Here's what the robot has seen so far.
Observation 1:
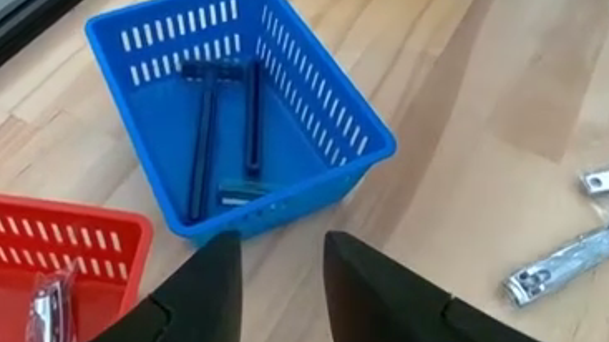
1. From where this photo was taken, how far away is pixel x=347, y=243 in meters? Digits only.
0.101
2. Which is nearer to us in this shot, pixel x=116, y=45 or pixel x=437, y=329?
pixel x=437, y=329
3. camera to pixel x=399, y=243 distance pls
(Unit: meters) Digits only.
0.295
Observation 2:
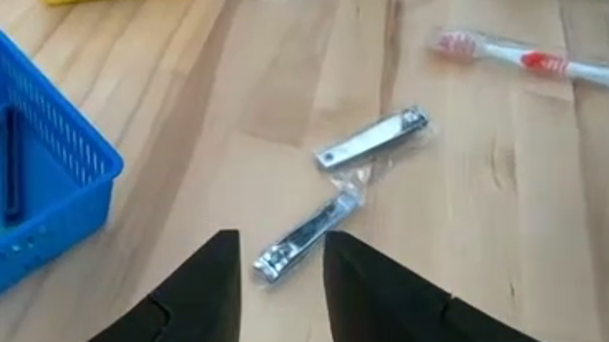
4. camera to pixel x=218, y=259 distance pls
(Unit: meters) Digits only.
0.090
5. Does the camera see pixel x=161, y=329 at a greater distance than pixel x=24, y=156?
No
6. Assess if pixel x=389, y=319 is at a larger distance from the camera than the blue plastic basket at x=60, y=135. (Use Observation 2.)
No
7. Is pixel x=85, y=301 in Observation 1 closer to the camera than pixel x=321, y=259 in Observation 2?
Yes
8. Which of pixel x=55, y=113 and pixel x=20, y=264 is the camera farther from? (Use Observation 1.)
pixel x=55, y=113
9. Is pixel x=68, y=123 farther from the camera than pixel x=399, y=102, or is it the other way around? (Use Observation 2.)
pixel x=399, y=102
